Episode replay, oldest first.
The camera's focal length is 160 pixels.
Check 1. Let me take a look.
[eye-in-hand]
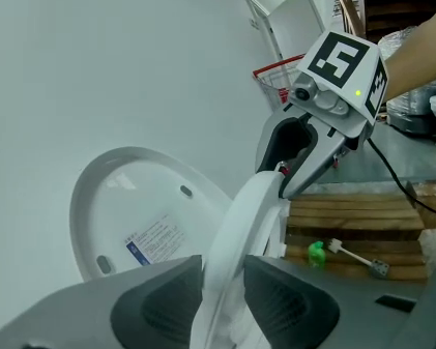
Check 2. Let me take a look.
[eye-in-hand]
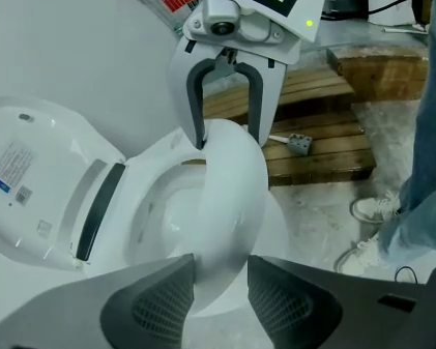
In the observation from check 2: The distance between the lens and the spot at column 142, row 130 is 75.4 cm.
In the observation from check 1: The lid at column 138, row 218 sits 33.6 cm from the camera.
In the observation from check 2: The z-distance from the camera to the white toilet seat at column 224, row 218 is 10.8 cm.
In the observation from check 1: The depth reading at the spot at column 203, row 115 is 60.6 cm.
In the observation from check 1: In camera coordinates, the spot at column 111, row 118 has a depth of 35.0 cm.
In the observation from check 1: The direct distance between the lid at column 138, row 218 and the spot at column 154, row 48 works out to 56.4 cm.
